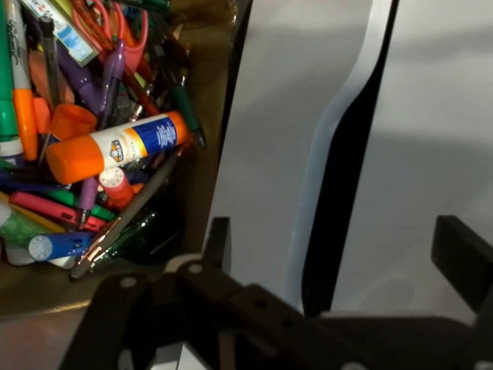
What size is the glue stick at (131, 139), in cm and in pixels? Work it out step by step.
Physical size ~ 10.1 cm
Endpoints: (49, 167), (185, 122)
Apparent size = sqrt((185 - 49)**2 + (167 - 122)**2) = 143 px
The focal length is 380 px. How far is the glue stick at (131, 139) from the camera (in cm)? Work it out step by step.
Depth = focal length * physical size / apparent size = 380 * 10.1 / 143 = 26.8 cm
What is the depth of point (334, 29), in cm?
21.2
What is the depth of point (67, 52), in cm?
27.0
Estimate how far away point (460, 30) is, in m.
0.179
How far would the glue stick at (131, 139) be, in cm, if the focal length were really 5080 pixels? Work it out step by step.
Depth = focal length * physical size / apparent size = 5080 * 10.1 / 143 = 358.8 cm
